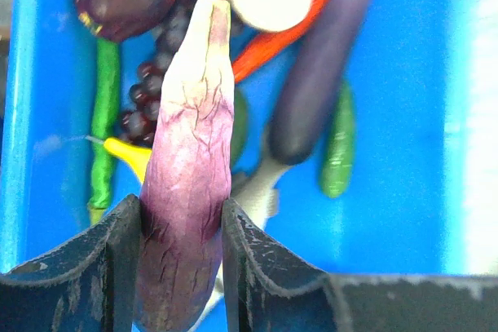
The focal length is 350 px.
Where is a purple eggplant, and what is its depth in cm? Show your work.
Pixel: (306, 104)
Opposite edges: (299, 51), (343, 69)
Apparent span = sqrt((343 - 299)**2 + (69 - 51)**2) = 48 px
Real span ~ 4.0 cm
Depth = focal length * real span / apparent span = 350 * 4.0 / 48 = 29.2 cm
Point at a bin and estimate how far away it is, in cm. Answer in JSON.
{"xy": [385, 230], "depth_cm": 29.5}
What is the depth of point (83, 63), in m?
0.300
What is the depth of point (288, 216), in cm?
34.4
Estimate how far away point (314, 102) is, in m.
0.301
